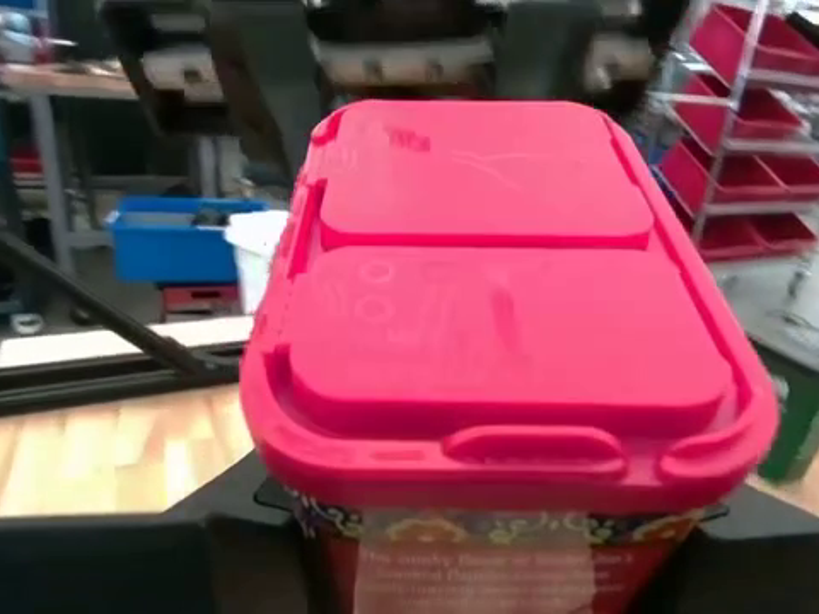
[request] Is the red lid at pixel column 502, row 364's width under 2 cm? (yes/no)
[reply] No
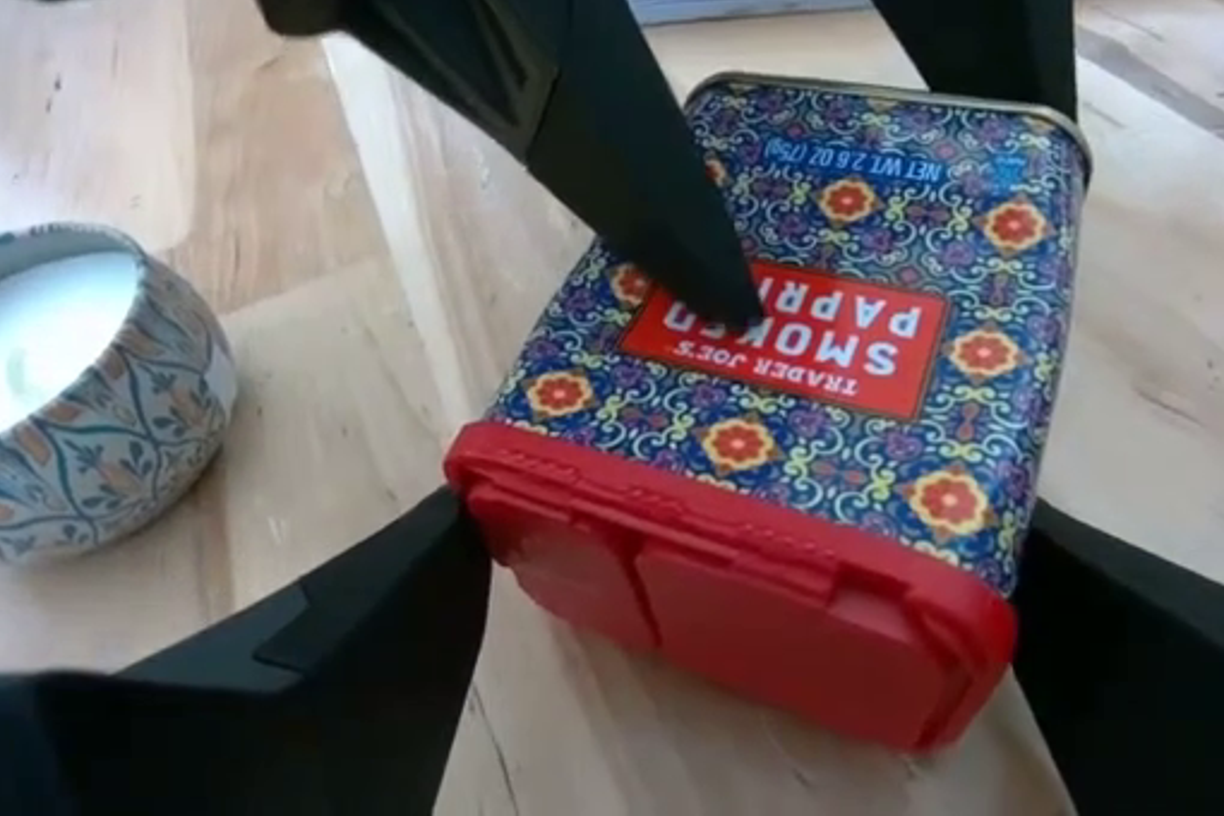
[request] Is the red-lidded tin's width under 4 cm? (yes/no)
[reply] No
